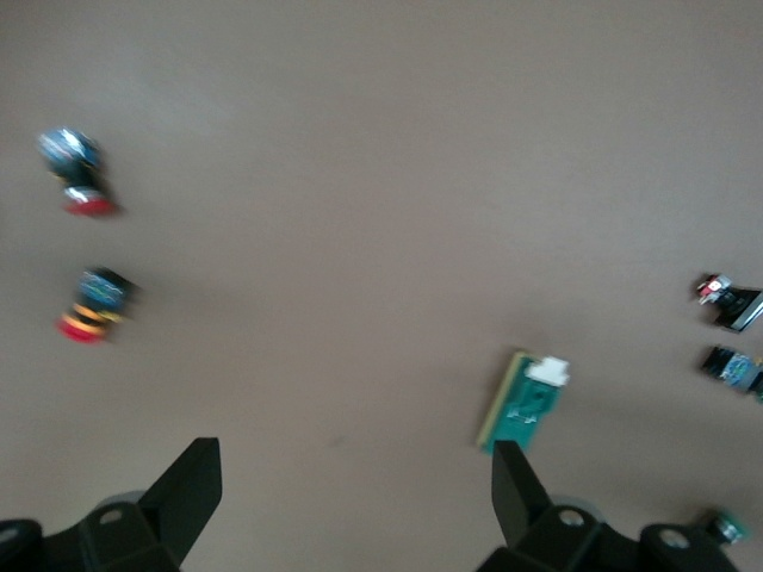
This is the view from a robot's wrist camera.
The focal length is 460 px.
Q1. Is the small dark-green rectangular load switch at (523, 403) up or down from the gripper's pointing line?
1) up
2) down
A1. 2)

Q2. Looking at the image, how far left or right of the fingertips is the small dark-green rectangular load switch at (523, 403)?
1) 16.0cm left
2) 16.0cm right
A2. 2)

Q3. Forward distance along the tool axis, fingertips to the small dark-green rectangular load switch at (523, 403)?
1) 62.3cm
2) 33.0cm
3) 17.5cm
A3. 2)

